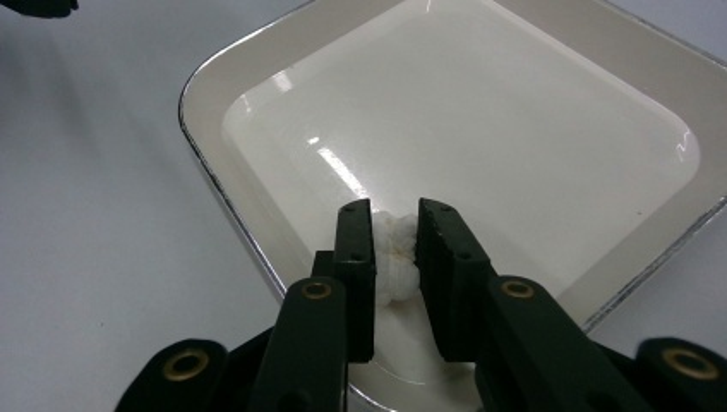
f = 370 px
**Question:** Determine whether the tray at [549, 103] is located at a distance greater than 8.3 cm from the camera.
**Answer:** yes

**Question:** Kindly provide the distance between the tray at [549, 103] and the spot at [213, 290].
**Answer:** That's roughly 13.5 cm.

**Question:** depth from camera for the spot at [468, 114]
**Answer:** About 13.9 cm from the camera.

